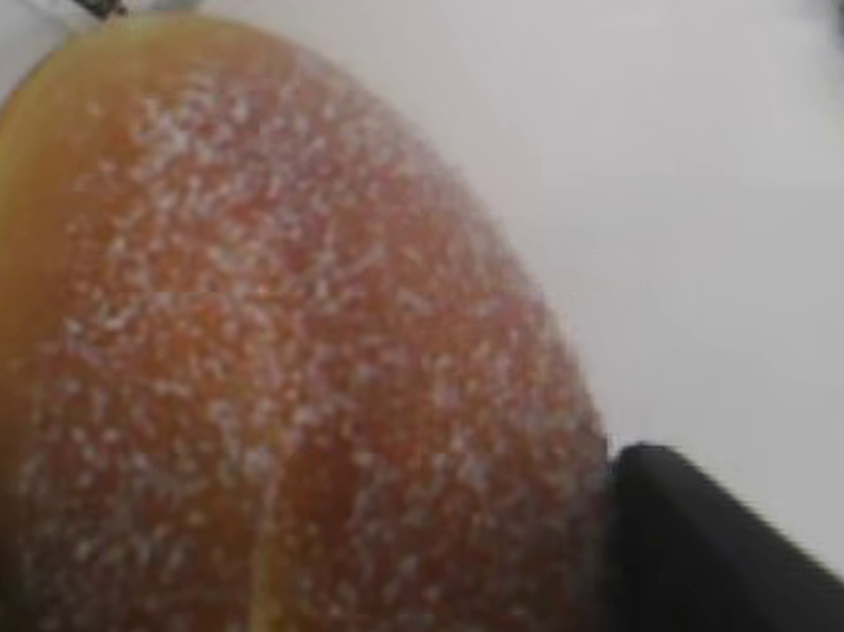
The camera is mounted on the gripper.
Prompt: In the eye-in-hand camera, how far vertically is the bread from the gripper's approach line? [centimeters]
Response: Around 2.4 cm up, I think.

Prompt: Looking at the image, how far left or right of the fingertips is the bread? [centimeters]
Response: Should be 0.2 cm to the left.

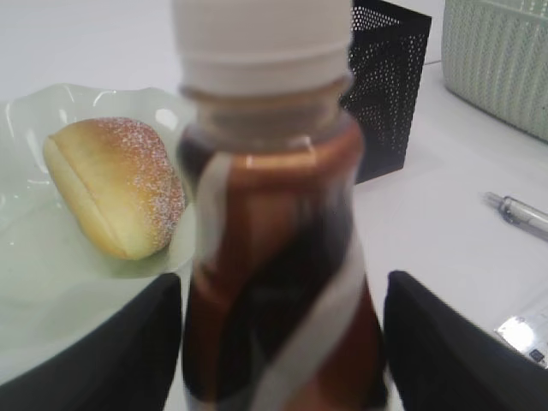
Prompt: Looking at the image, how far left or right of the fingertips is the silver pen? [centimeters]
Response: Should be 14.5 cm to the right.

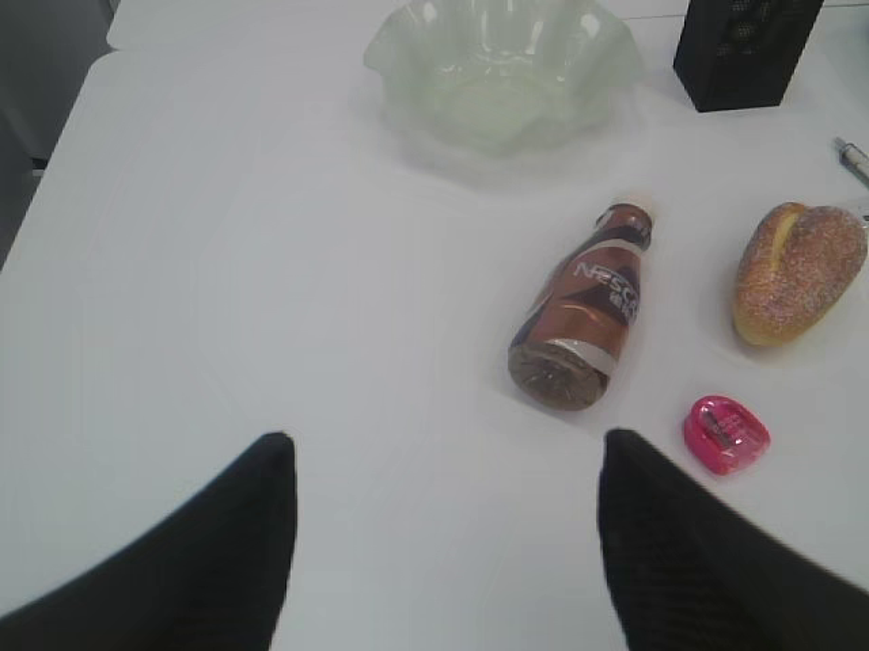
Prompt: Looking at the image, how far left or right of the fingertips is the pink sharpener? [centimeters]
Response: Should be 15.3 cm to the right.

